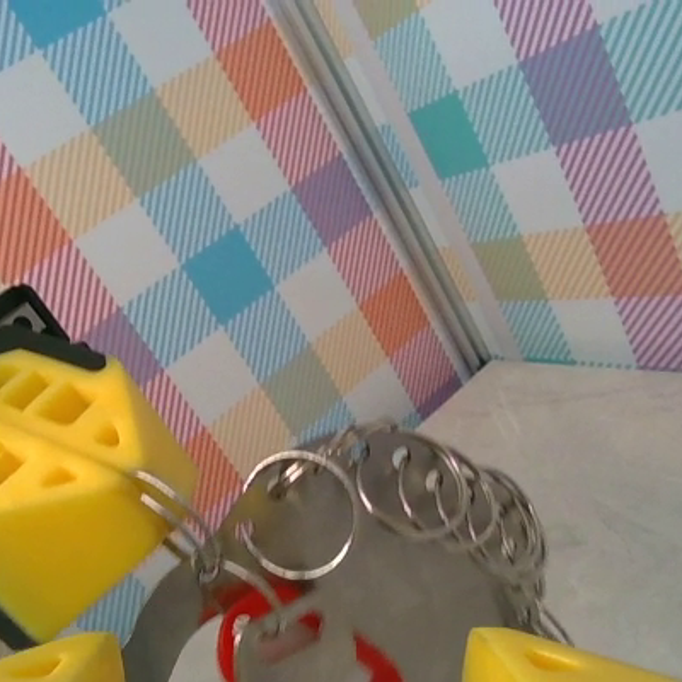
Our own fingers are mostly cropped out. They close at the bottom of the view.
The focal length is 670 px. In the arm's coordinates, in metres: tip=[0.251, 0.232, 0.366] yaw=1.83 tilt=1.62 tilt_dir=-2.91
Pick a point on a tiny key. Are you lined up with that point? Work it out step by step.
Tiny key: at (299, 679)
Spot straight below the gripper: below the picture
Error right in the picture ≈ -0.011 m
Error up in the picture ≈ 0.022 m
Picture right, in the arm's axes = (cos(yaw), sin(yaw)) = (cos(1.83), sin(1.83)) = (-0.256, 0.967)
Picture up, in the arm's axes = (-sin(yaw), cos(yaw)) = (-0.967, -0.256)
Move = error right × picture right + error up × picture up = -0.011 × (-0.256, 0.967) + 0.022 × (-0.967, -0.256) = (-0.018, -0.016) m
Target = tip + move = (0.251, 0.232) + (-0.018, -0.016) = (0.233, 0.216) m
Length of the move = √((-0.018)² + (-0.016)²) = 0.024 m
Lined up (within 0.02 m)? 0.024 ≥ 0.02, so no
